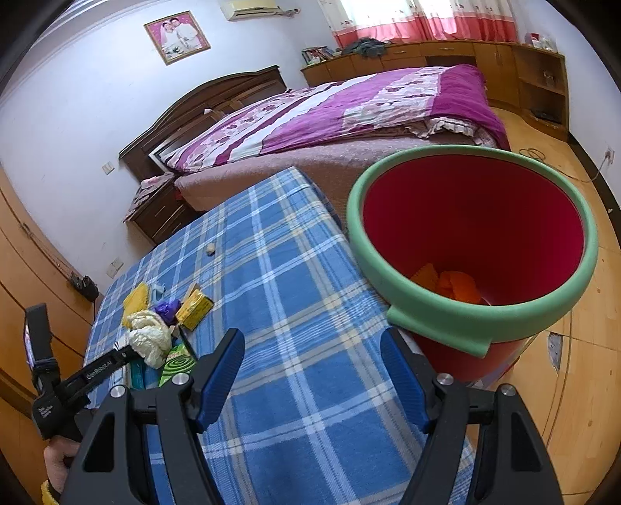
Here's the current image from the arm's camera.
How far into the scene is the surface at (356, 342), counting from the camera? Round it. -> ~16 cm
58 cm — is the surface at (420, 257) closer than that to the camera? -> Yes
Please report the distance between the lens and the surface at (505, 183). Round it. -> ~21 cm
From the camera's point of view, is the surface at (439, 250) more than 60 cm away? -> No
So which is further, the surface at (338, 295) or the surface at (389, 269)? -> The surface at (338, 295)
